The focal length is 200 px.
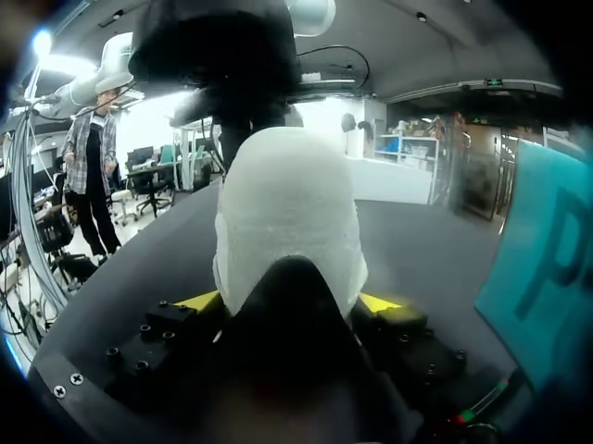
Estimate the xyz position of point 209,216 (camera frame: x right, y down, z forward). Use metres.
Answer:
(-0.138, -0.013, 0.317)

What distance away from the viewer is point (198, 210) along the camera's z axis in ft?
1.152

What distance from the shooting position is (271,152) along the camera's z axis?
77 mm

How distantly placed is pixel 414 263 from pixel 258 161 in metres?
0.208

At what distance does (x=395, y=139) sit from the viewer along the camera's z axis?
12.149 feet

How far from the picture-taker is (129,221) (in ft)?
7.390

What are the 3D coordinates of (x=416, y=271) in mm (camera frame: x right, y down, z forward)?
(138, 51, 178)

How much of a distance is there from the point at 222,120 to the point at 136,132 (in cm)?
511.3

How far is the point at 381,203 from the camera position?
446 millimetres

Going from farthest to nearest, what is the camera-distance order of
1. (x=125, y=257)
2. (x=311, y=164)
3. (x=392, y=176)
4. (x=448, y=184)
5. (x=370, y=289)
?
(x=448, y=184) → (x=392, y=176) → (x=125, y=257) → (x=370, y=289) → (x=311, y=164)

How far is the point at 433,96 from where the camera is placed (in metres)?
2.642

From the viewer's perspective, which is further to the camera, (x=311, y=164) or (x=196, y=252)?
(x=196, y=252)

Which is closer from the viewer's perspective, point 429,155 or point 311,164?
point 311,164

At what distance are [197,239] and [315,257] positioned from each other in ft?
0.676

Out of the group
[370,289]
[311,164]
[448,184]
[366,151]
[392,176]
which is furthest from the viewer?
[366,151]

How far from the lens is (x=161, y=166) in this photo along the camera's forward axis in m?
1.785

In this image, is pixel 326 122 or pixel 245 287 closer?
pixel 245 287

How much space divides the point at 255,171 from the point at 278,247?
0.032 metres

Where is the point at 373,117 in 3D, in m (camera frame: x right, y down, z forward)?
(2.224, -2.844, 4.310)

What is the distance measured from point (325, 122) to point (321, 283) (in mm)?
4959

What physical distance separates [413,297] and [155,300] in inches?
8.84

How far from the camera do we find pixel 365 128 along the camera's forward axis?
437.8 cm

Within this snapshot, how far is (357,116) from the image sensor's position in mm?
4292
